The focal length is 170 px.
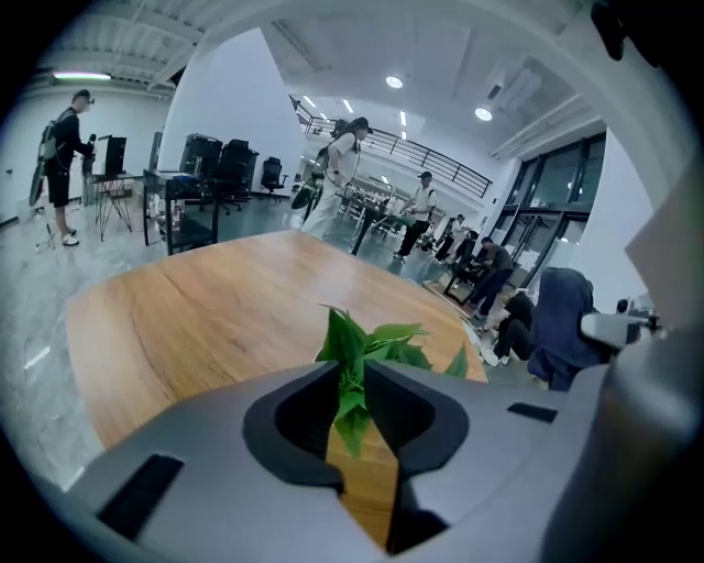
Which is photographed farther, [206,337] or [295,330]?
[295,330]

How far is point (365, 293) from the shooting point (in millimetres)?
611

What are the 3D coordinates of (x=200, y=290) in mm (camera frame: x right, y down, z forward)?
(-360, 22, 316)

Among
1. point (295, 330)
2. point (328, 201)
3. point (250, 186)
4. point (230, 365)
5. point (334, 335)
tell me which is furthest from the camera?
point (250, 186)

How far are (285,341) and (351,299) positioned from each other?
0.268 meters

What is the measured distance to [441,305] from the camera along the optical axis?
803 millimetres

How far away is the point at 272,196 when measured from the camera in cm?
392.5

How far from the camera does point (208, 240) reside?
4.215 ft

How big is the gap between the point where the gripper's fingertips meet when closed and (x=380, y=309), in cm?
44.9

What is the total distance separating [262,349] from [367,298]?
38.6 cm

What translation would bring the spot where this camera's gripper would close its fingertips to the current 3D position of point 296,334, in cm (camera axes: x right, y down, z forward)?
(-12.8, 6.1, 23.1)

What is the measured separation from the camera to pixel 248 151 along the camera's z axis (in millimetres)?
2080

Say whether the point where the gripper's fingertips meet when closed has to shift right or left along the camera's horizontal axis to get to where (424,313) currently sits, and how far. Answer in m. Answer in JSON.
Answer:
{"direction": "right", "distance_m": 0.284}

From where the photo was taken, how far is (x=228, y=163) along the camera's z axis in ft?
6.001

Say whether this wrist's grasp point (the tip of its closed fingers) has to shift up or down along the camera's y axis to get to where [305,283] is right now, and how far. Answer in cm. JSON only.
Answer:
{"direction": "up", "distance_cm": 4.9}

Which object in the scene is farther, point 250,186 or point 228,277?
point 250,186

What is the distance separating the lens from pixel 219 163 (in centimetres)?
179.9

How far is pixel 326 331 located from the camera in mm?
382

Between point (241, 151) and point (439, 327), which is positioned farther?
point (241, 151)

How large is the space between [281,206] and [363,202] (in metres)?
3.393

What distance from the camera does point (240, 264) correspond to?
467 millimetres

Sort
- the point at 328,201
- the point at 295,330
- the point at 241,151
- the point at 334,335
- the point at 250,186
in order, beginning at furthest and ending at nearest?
the point at 250,186 > the point at 241,151 > the point at 328,201 > the point at 295,330 > the point at 334,335

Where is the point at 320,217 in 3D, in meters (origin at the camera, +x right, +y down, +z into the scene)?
(-0.352, -0.719, 1.764)

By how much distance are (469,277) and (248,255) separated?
11.732 ft

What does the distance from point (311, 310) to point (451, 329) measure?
0.568 m

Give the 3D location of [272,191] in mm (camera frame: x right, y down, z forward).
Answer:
(-2033, -2290, 3700)

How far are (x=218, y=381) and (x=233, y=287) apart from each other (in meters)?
0.248
